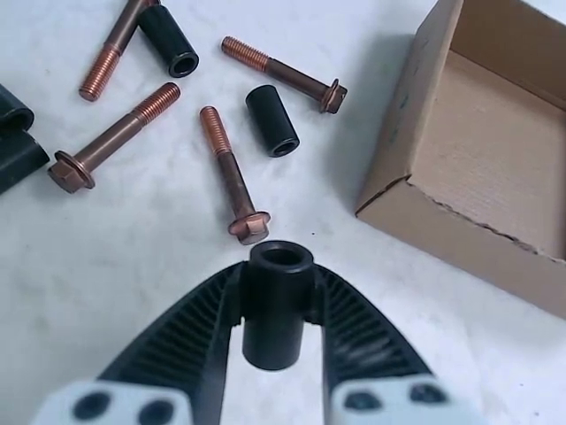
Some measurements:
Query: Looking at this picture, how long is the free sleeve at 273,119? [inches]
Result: 1.5 in or so.
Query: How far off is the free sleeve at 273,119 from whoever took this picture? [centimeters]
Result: I'd say 20.3 cm.
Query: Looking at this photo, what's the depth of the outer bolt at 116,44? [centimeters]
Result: It's 20.1 cm away.
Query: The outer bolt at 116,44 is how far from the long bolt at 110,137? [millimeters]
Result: It comes to 54 mm.
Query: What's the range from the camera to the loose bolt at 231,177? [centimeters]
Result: The camera is 19.4 cm from the loose bolt at 231,177.
